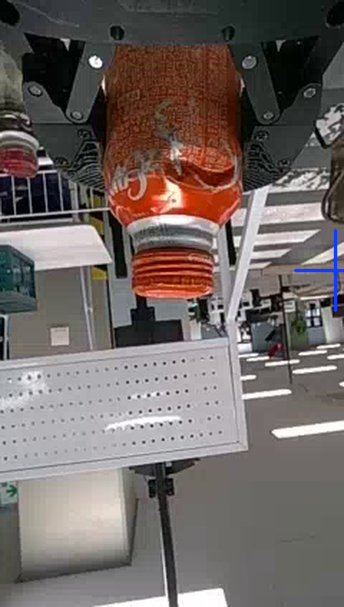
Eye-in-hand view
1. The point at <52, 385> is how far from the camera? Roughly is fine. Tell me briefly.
0.5 m or so.
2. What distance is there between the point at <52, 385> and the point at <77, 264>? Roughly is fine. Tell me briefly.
Somewhere around 1.2 m.
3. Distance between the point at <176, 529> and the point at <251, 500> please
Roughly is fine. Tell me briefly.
Approximately 0.7 m.
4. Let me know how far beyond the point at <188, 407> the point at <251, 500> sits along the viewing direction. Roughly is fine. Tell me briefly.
Estimated 2.1 m.
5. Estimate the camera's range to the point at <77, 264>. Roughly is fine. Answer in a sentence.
The camera is 1.7 m from the point at <77, 264>.
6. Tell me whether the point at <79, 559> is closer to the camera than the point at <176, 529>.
Yep.
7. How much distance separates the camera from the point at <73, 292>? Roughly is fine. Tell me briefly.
Maybe 2.1 m.
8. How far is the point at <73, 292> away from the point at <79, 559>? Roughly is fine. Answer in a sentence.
That's roughly 1.7 m.
